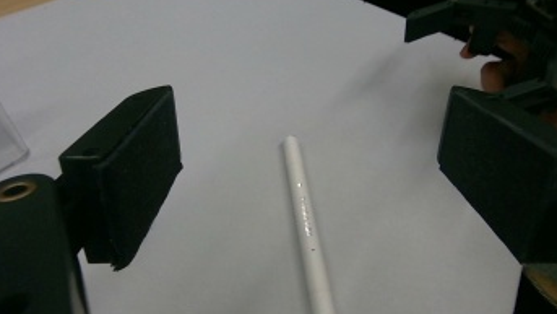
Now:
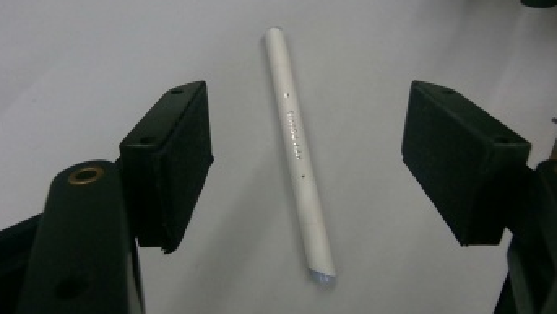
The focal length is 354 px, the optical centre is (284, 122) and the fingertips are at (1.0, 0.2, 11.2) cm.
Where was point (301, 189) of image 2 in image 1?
[310, 260]
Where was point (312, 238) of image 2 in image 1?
[320, 306]
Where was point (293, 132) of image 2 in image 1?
[304, 214]
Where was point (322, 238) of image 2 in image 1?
[329, 306]
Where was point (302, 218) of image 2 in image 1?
[311, 287]
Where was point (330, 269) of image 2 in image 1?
out of view
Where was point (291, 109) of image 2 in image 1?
[303, 196]
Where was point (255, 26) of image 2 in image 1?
[274, 136]
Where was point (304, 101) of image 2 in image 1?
[314, 193]
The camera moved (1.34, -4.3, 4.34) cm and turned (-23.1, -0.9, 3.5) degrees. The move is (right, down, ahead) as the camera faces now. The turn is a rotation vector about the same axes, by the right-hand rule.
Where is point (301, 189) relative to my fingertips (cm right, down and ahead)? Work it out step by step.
Match in image 1: (310, 260)
Lens distortion: small
Corrected for the turn = (310, 260) rotated by (23.1, 0.9, -3.5) degrees = (317, 109)
Disparity in y = 109 − 189 = -80 px
Pixels from centre = 109 − 122 = -13 px
Depth = (focal length × move down − pixels from centre × move ahead) / disparity = (354 × (-4.3) − (-13) × 4.34) / (-80) = (-1522.2 − (-56.42)) / (-80) = -1465.78 / (-80) = 18.3 cm
Right of the camera = (x − centre x) × depth / focal length = (301 − 284) × 18.3 / 354 = 0.9 cm
Down from the camera = (y − centre y) × depth / focal length = (189 − 122) × 18.3 / 354 = 3.5 cm
From the fingertips = (right, down, depth) − fingertips = (0.9, 3.5, 18.3) − (1.0, 0.2, 11.2) = (-0.1, 3.3, 7.1) cm
Between the fingers? no
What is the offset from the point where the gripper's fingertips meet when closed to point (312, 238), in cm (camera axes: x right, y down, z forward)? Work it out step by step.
Match in image 1: (320, 306)
Lens distortion: small
Corrected for the turn = (320, 306) rotated by (23.1, 0.9, -3.5) degrees = (327, 147)
Disparity in y = 147 − 238 = -91 px
Pixels from centre = 147 − 122 = 25 px
Depth = (focal length × move down − pixels from centre × move ahead) / disparity = (354 × (-4.3) − 25 × 4.34) / (-91) = (-1522.2 − 108.5) / (-91) = -1630.7 / (-91) = 17.9 cm
Right of the camera = (x − centre x) × depth / focal length = (312 − 284) × 17.9 / 354 = 1.4 cm
Down from the camera = (y − centre y) × depth / focal length = (238 − 122) × 17.9 / 354 = 5.9 cm
From the fingertips = (right, down, depth) − fingertips = (1.4, 5.9, 17.9) − (1.0, 0.2, 11.2) = (0.4, 5.7, 6.7) cm
Between the fingers? no
